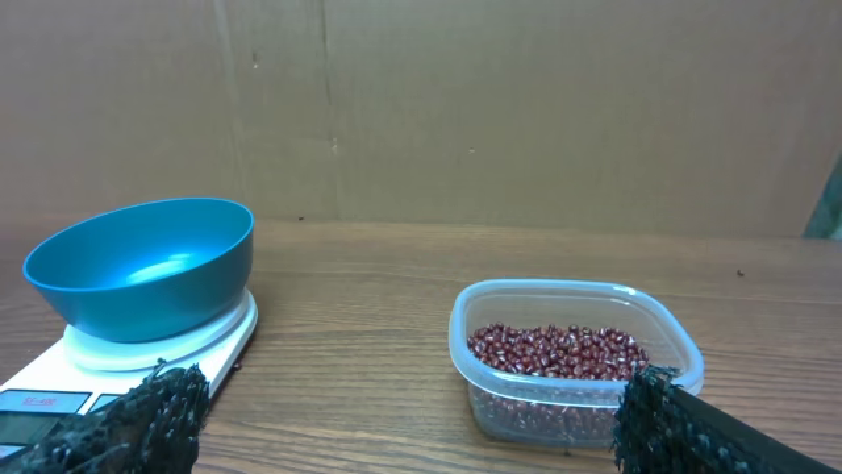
The scale seen at [88, 369] is positioned to the gripper's left.
Distance from the fingertips to the bowl seen at [174, 254]: 416 mm.
The scale seen at [88, 369] is at a depth of 320 mm.
